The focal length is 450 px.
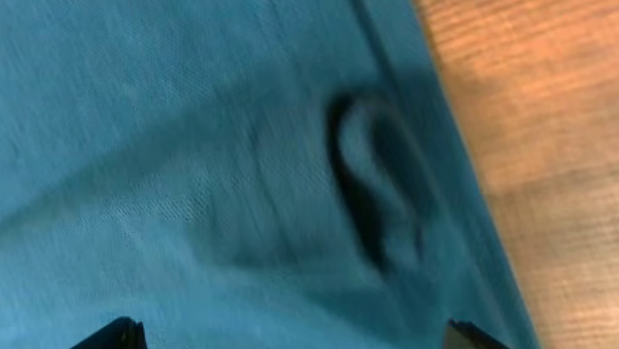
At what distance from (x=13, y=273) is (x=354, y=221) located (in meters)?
0.13

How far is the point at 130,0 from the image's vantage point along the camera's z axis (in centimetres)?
11.9

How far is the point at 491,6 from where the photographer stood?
9.6 cm

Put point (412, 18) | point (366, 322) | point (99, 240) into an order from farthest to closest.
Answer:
point (99, 240) → point (366, 322) → point (412, 18)

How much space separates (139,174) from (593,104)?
117 mm

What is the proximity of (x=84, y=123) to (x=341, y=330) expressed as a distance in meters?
0.10

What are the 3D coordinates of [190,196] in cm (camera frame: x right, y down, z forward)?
(-3.4, 0.6, 12.9)

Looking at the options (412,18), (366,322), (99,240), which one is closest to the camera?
(412,18)

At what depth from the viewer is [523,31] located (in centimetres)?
9.6

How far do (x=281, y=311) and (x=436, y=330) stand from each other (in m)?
0.04

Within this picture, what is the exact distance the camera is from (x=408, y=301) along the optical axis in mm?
117

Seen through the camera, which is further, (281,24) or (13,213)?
(13,213)

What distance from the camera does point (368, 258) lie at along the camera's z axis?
0.12m

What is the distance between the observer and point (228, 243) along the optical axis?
0.13m

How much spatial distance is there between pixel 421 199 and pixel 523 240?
0.98 inches

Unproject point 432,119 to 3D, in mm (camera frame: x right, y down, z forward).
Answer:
(28, -13, 105)

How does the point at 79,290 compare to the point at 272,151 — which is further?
the point at 79,290

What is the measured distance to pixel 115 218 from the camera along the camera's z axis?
139 millimetres

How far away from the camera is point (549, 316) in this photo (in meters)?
0.11

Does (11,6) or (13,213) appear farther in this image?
(13,213)

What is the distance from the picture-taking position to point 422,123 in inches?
4.18

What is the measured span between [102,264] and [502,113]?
0.13 m

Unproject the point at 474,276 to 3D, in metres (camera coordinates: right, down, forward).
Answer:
(0.041, 0.025, 0.111)
